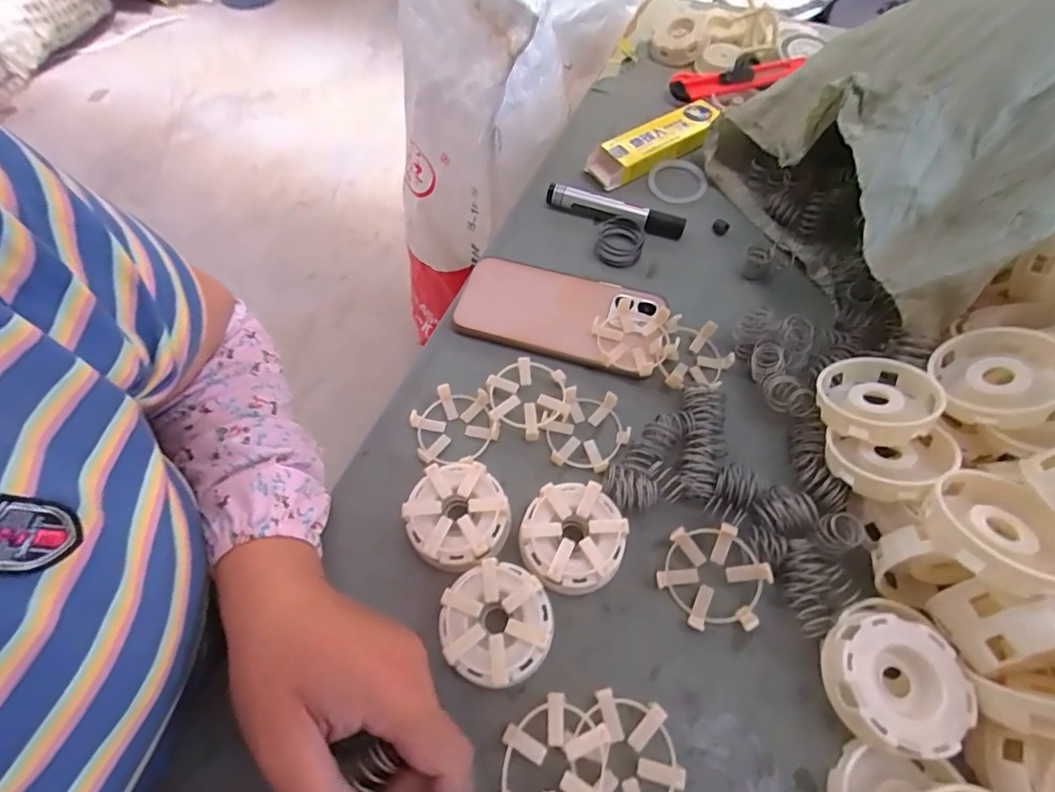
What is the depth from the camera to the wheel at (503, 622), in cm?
29.7
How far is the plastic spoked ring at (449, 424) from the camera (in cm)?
36.2
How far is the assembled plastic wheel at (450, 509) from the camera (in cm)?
32.5
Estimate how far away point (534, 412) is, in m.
0.365
